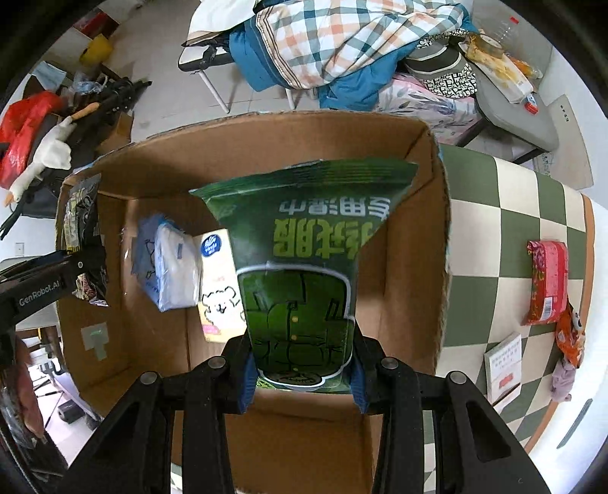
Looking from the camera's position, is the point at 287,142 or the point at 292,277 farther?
the point at 287,142

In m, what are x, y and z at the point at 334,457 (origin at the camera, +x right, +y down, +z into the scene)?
(0.028, 0.172, 0.147)

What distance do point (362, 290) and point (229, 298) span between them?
11.0cm

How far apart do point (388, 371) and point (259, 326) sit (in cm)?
4.9

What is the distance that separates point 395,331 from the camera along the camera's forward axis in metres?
0.15

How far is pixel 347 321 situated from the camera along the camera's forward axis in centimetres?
7.7

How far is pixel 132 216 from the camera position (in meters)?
0.23

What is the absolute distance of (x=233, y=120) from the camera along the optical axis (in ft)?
0.34

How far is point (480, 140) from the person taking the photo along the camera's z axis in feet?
2.44

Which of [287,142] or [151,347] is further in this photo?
[151,347]

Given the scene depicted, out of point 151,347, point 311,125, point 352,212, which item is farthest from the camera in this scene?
point 151,347

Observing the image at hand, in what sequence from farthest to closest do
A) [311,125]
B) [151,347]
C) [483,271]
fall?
[151,347]
[483,271]
[311,125]

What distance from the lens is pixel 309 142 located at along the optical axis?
0.12 metres

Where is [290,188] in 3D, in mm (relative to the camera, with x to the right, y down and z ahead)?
(-4, -22, 71)

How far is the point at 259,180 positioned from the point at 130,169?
160 mm

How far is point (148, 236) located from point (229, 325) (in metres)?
0.11

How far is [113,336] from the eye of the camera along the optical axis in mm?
220

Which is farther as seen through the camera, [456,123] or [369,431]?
[456,123]

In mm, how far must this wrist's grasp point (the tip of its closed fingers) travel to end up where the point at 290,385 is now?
44

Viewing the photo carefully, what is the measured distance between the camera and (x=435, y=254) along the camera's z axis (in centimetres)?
9.8

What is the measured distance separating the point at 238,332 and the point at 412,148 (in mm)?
172

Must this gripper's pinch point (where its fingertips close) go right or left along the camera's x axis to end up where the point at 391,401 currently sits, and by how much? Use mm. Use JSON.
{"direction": "right", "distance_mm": 25}

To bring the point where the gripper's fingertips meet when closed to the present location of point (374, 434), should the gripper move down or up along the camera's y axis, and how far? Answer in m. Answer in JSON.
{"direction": "down", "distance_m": 0.111}

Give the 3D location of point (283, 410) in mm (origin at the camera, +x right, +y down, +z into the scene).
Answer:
(-20, 161, 210)

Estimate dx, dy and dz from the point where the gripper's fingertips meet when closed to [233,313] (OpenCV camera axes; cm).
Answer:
(-5.3, 0.5, 3.8)

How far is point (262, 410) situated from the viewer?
0.21 metres

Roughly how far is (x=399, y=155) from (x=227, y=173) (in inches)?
5.07
